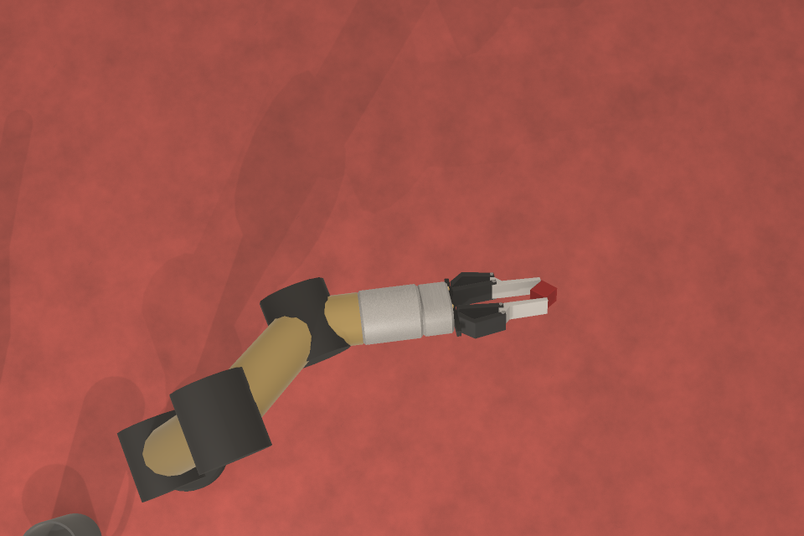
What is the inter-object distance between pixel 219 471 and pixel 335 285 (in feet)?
1.05

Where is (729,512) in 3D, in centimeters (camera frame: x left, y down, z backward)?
(-48.2, 36.1, -143.8)

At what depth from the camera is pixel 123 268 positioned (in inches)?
58.56

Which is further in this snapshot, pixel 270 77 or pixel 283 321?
pixel 270 77

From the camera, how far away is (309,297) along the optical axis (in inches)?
47.04

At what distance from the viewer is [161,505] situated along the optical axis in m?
1.43

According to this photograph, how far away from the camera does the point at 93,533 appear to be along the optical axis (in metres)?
1.39

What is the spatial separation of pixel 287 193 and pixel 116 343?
34.4 cm

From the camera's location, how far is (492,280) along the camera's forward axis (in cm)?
125.0

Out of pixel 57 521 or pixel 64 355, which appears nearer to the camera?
pixel 57 521

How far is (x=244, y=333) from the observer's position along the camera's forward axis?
147.3 cm

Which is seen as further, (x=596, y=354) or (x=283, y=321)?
(x=596, y=354)

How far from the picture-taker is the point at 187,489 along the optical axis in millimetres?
1404

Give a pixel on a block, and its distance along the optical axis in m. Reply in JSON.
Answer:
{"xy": [543, 292], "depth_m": 1.231}

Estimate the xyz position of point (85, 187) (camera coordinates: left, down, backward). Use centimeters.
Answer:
(48.8, -12.5, -150.7)

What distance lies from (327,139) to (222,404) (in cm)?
59.1

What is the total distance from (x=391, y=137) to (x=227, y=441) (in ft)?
2.10

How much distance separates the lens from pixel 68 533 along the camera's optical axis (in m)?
1.42
